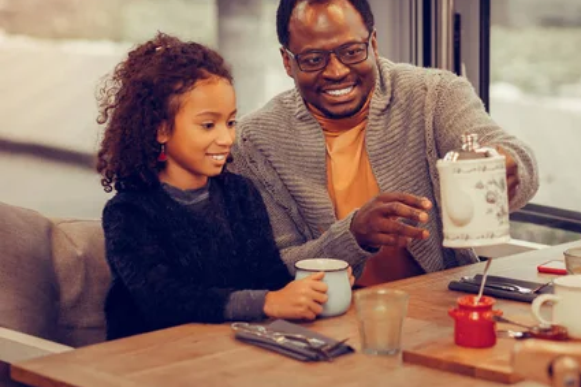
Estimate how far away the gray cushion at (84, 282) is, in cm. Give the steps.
Opposite edges: (76, 219), (89, 344)
Physical span across the view ≈ 27.9 cm
Apparent span = √((89 − 76)² + (344 − 219)²) = 126 px
Focal length ≈ 1290 px
Distance from the camera = focal length × physical span ÷ apparent span = 1290 × 27.9 ÷ 126 = 285.6 cm
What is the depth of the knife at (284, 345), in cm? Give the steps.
Opposite edges: (235, 330), (324, 359)
Physical span across the view ≈ 15.8 cm
Apparent span = √((324 − 235)² + (359 − 330)²) = 94 px
Distance from the camera = focal length × physical span ÷ apparent span = 1290 × 15.8 ÷ 94 = 216.8 cm
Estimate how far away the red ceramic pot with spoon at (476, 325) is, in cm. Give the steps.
Opposite edges: (473, 295), (473, 348)
Physical span across the view ≈ 8.9 cm
Apparent span = 348 − 295 = 53 px
Distance from the camera = focal length × physical span ÷ apparent span = 1290 × 8.9 ÷ 53 = 216.6 cm
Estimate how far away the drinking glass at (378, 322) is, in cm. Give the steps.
Opposite edges: (381, 287), (381, 355)
Physical span across the view ≈ 11.3 cm
Apparent span = 355 − 287 = 68 px
Distance from the camera = focal length × physical span ÷ apparent span = 1290 × 11.3 ÷ 68 = 214.4 cm
